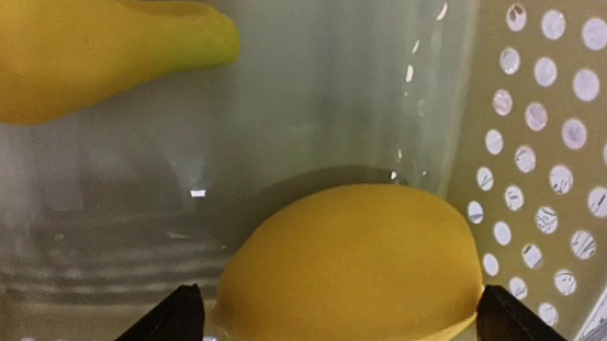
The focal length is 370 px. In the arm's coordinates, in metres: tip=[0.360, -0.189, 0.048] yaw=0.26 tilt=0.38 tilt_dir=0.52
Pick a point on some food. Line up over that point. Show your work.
Food: at (356, 280)
Where the gripper would land: (340, 308)
Gap right in the picture ≈ 0.004 m
Gap up in the picture ≈ 0.014 m
Picture right, in the arm's axes = (cos(yaw), sin(yaw)) = (cos(0.26), sin(0.26)) = (0.966, 0.257)
Picture up, in the arm's axes = (-sin(yaw), cos(yaw)) = (-0.257, 0.966)
Move = gap right * picture right + gap up * picture up = 0.004 * (0.966, 0.257) + 0.014 * (-0.257, 0.966) = (0.000, 0.015) m
Goal = tip + move = (0.360, -0.189) + (0.000, 0.015) = (0.360, -0.174) m
Distance to move = sqrt(0.000^2 + 0.015^2) = 0.015 m
Lined up before moving (within 0.02 m)? 0.015 < 0.02, so yes
